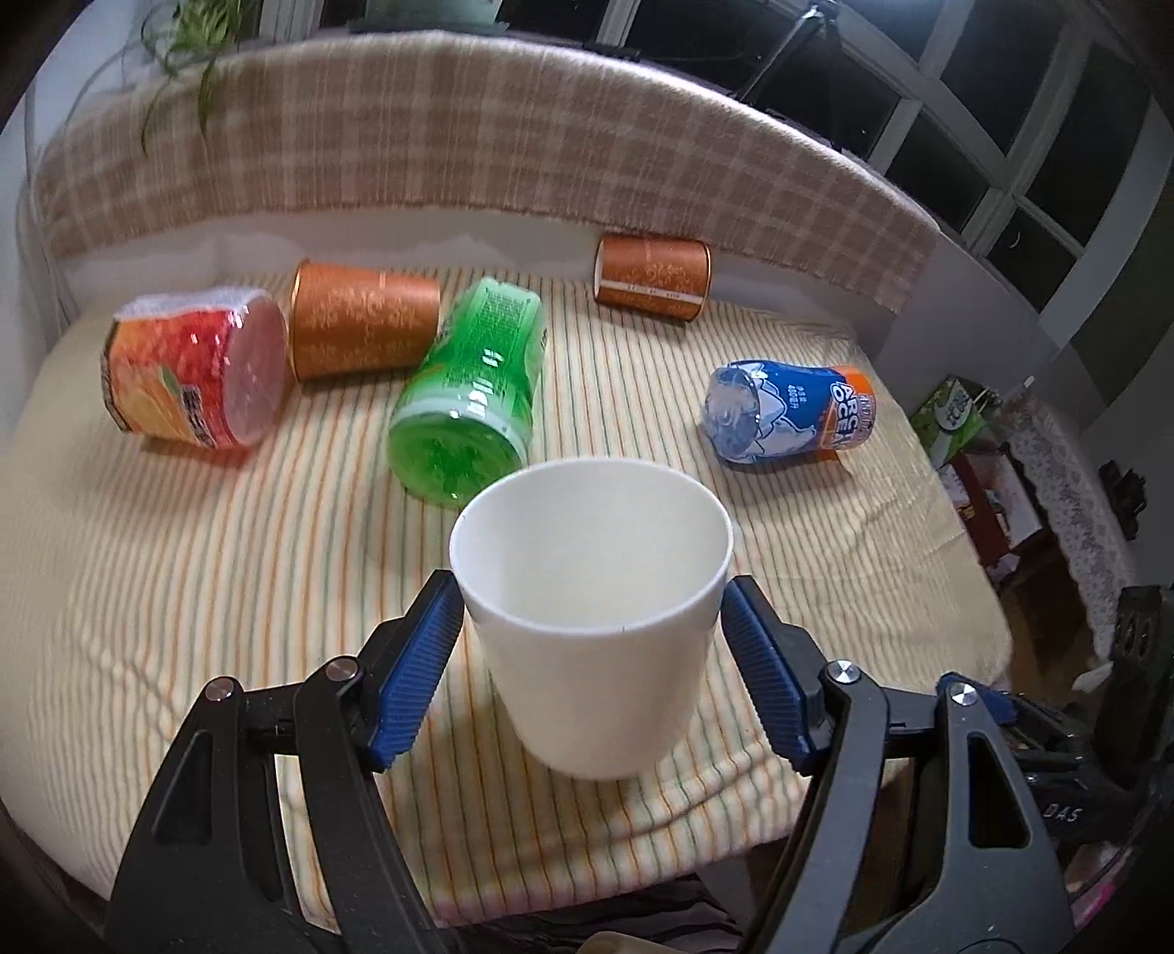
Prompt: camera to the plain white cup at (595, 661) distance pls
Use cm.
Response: Depth: 8.7 cm.

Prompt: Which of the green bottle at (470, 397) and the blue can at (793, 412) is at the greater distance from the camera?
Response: The blue can is farther.

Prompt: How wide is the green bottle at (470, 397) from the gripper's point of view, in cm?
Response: The green bottle at (470, 397): about 5.8 cm.

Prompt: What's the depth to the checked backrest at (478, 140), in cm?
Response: The checked backrest at (478, 140) sits about 24.9 cm away.

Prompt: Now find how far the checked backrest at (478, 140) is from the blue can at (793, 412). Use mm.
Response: roughly 279 mm

